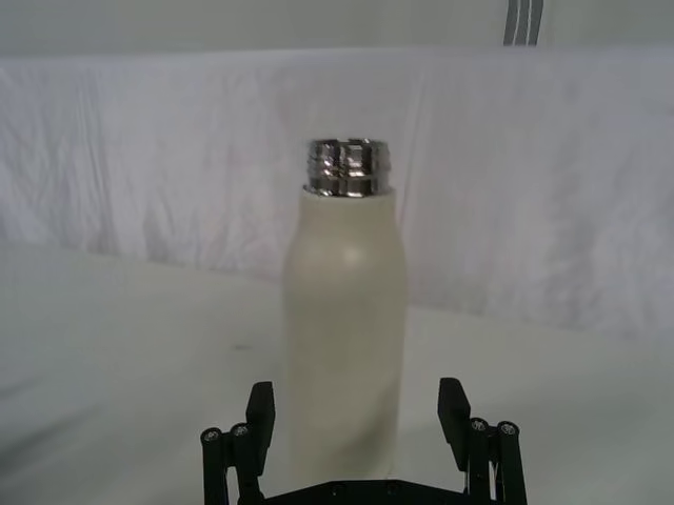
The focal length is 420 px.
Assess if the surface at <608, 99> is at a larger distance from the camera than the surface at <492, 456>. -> yep
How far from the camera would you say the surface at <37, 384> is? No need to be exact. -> 0.38 meters
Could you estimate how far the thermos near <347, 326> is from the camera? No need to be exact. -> 0.18 meters
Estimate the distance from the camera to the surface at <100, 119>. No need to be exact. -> 0.67 meters
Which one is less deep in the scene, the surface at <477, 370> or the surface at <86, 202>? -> the surface at <477, 370>
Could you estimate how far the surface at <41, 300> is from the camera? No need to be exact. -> 0.55 meters
